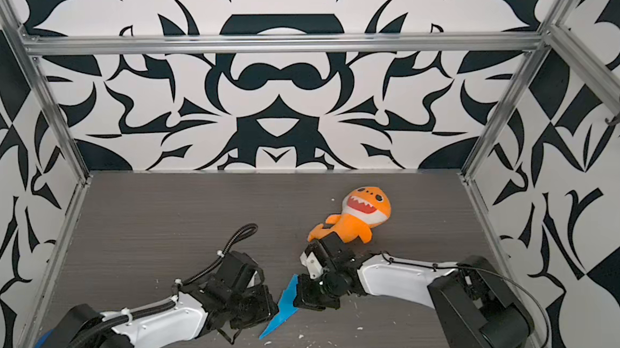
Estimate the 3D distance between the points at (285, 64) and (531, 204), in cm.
70.5
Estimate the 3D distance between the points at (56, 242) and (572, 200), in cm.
127.8
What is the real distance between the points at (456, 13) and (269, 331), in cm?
83.6
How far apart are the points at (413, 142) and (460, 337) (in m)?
0.81
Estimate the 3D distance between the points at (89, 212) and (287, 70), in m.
0.69
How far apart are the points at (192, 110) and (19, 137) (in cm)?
43.1
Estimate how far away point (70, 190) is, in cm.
126.0
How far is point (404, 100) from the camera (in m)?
1.11
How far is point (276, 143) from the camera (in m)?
1.22
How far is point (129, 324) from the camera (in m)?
0.51
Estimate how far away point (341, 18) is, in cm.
93.5
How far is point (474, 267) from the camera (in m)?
0.55
